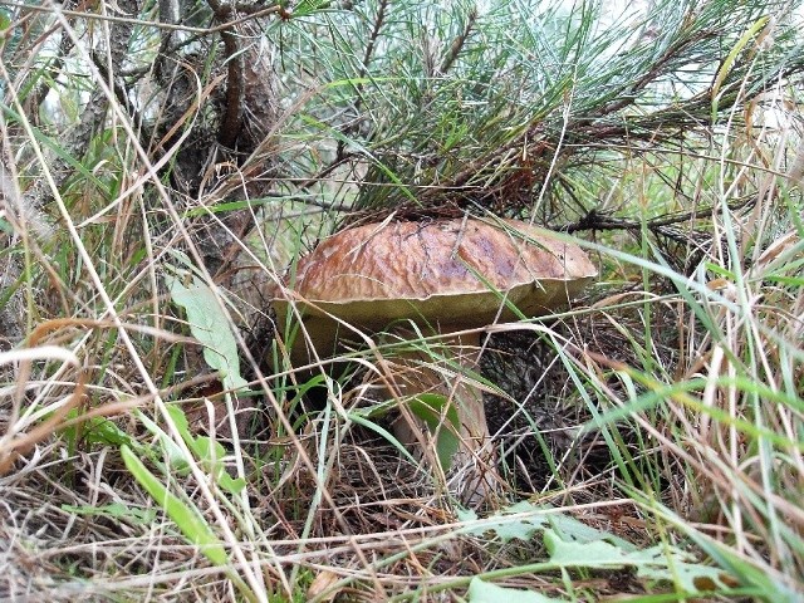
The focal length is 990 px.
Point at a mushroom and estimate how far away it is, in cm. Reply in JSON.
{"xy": [435, 299], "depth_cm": 50.0}
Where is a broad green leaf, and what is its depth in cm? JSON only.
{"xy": [177, 510], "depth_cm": 34.7}
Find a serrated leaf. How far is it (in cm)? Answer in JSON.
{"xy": [635, 558], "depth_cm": 35.4}
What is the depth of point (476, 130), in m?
0.59
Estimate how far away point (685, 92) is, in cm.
60.6
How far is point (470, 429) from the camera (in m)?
0.55
